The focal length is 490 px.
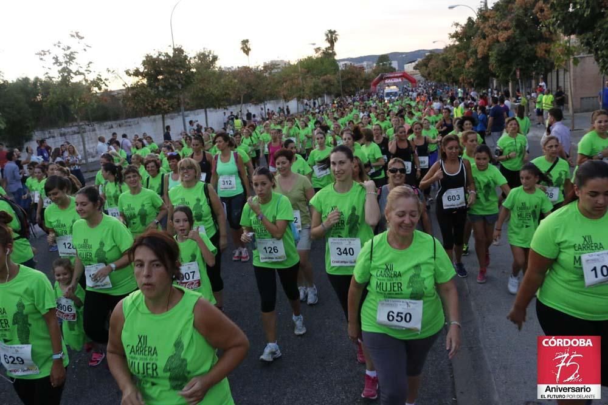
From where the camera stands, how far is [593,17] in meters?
11.9

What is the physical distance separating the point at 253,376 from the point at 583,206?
326cm

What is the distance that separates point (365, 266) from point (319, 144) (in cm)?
668

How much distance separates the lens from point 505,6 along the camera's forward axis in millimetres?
27375

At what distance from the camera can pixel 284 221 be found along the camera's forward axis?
16.2ft

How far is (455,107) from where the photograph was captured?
22094mm

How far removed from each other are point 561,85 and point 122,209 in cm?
3524

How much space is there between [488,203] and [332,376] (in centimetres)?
317

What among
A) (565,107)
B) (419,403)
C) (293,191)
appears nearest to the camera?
(419,403)

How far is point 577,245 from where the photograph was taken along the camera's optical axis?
3.08m

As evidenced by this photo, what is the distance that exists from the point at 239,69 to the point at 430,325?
50.8m

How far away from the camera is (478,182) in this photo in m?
6.39

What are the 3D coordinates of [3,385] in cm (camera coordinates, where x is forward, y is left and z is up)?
(511, 313, -191)

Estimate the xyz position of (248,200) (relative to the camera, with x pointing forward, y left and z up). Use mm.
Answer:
(5090, 578, 25)

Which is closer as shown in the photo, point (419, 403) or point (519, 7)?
point (419, 403)

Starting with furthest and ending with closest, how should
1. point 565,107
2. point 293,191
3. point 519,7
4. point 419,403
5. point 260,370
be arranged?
point 565,107
point 519,7
point 293,191
point 260,370
point 419,403

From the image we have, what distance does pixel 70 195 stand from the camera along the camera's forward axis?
20.8 ft

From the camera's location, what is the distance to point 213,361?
255 centimetres

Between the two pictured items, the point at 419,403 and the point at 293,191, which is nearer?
the point at 419,403

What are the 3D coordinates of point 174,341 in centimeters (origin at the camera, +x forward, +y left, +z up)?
(243, 64, -69)

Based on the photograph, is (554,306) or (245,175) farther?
(245,175)

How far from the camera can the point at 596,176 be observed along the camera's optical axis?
9.87 feet

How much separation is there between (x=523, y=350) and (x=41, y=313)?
4150 mm
